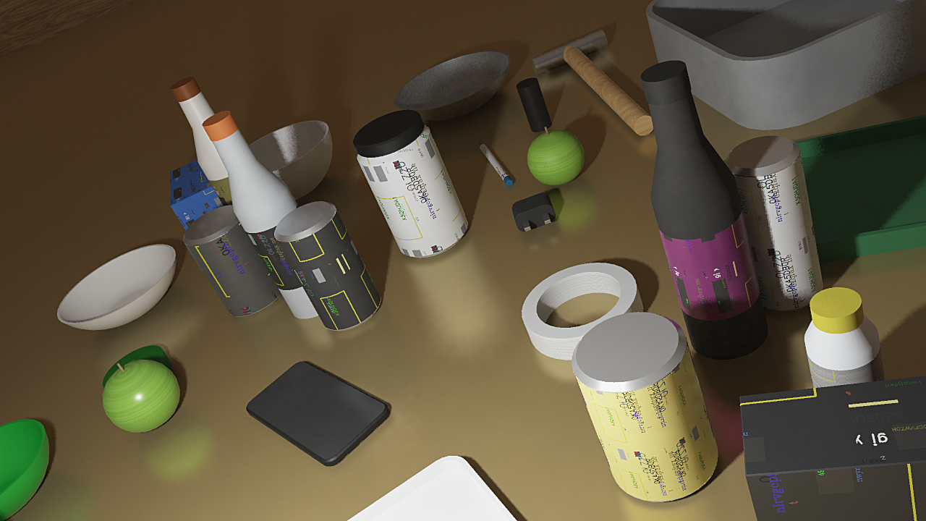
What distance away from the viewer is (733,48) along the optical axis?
1.107 metres

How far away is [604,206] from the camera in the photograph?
91.1cm

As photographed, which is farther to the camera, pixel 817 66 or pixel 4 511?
pixel 817 66

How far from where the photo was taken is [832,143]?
835 millimetres

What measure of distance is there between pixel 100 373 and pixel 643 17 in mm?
907

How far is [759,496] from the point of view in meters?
0.498

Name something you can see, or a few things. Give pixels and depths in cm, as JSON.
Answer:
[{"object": "jar", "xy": [411, 183], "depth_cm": 89.9}, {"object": "pen", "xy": [496, 164], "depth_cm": 106.2}]

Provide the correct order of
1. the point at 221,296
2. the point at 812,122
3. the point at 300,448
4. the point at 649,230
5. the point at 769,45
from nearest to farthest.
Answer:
the point at 300,448
the point at 649,230
the point at 812,122
the point at 221,296
the point at 769,45

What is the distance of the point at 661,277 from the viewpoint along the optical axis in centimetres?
77.9

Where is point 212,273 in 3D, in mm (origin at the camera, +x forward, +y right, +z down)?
(954, -275, 14)

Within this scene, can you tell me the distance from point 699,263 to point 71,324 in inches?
30.25

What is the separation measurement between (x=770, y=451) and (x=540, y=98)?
678 mm

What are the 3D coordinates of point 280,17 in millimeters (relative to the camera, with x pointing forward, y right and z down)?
(2199, -462, -616)

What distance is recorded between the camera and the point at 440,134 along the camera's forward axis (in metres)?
1.222

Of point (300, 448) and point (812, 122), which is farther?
point (812, 122)

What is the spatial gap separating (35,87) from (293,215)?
2099 mm

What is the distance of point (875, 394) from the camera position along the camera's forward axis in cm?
50.4

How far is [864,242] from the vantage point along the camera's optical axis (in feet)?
2.298
